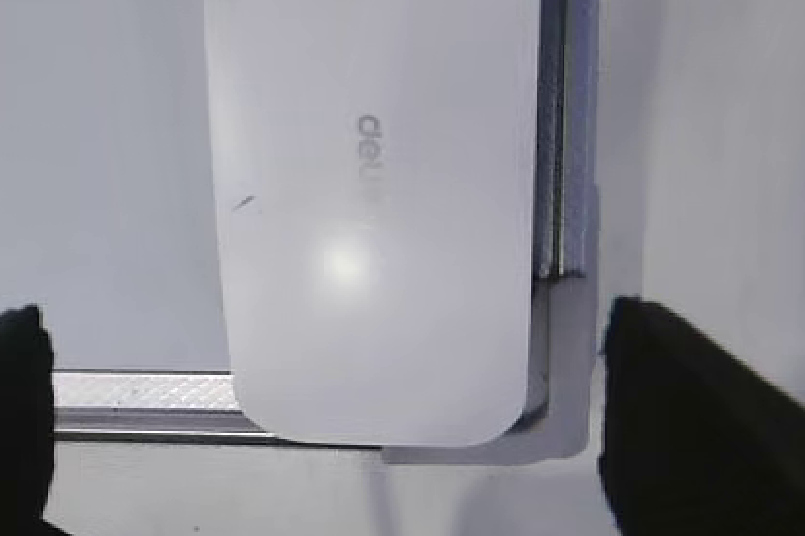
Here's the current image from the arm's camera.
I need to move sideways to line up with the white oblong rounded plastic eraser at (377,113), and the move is 0.01 m to the right.
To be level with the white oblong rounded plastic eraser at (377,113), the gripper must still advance 0.07 m.
